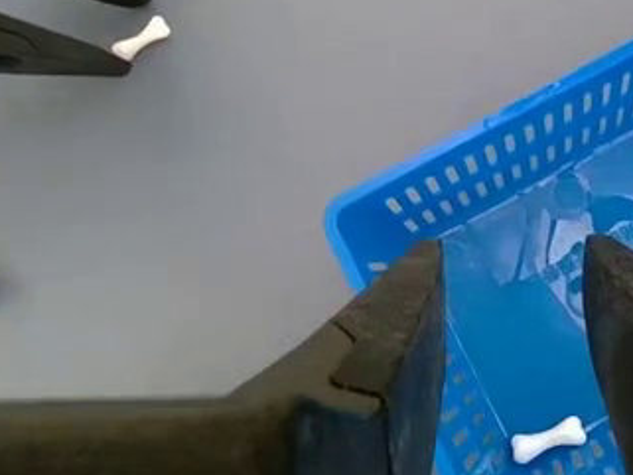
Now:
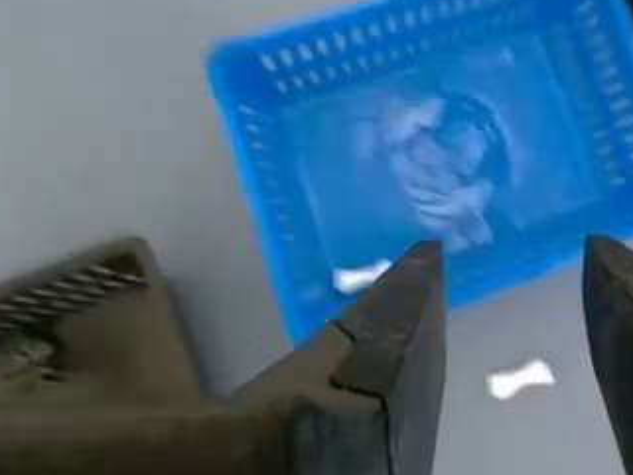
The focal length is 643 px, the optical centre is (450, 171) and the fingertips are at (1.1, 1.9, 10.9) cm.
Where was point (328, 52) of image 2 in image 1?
[458, 178]
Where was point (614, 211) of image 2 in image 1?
out of view
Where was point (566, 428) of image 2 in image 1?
out of view
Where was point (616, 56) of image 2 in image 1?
out of view
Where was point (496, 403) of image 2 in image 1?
out of view
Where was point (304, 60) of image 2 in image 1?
[433, 192]
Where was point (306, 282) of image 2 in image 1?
[475, 457]
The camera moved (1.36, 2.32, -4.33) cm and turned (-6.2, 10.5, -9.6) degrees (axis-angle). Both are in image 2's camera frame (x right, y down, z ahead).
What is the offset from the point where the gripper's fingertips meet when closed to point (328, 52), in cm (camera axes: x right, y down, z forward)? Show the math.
Match in image 1: (458, 178)
Lens distortion: small
Without the rotation = (458, 178) rotated by (6.2, -10.5, 9.6) degrees = (344, 99)
Parallax in y = 99 - 52 = 47 px
Pixels from centre = 99 - 171 = -72 px
Depth = (focal length * move down - pixels from centre * move ahead) / parallax = (643 * 2.32 - (-72) * (-4.33)) / 47 = (1491.76 - 311.76) / 47 = 1180 / 47 = 25.1 cm
Right of the camera = (x - centre x) * depth / focal length = (328 - 450) * 25.1 / 643 = -4.8 cm
Down from the camera = (y - centre y) * depth / focal length = (52 - 171) * 25.1 / 643 = -4.6 cm
Offset = (right, down, depth) - fingertips = (-4.8, -4.6, 25.1) - (1.1, 1.9, 10.9) = (-5.9, -6.5, 14.2) cm
If I closed now, would that point be between the fingertips? no
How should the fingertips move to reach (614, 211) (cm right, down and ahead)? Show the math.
Match in image 1: out of view, so can't triangulate
Depth ~ 26.4 cm
Right of the camera = (x - centre x) * depth / focal length = (614 - 450) * 26.4 / 643 = 6.7 cm
Down from the camera = (y - centre y) * depth / focal length = (211 - 171) * 26.4 / 643 = 1.6 cm
Offset = (right, down, depth) - fingertips = (6.7, 1.6, 26.4) - (1.1, 1.9, 10.9) = (5.6, -0.3, 15.5) cm
If I closed now, would that point be between the fingertips? no
